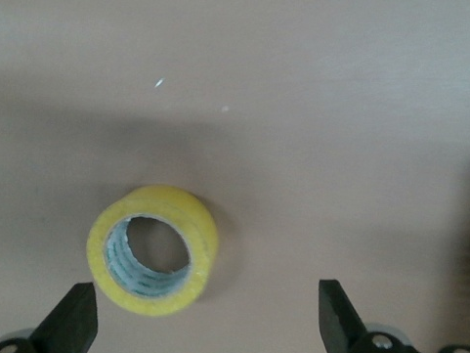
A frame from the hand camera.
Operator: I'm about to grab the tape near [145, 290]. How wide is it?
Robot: 10.3 centimetres
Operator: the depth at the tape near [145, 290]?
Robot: 32.1 centimetres
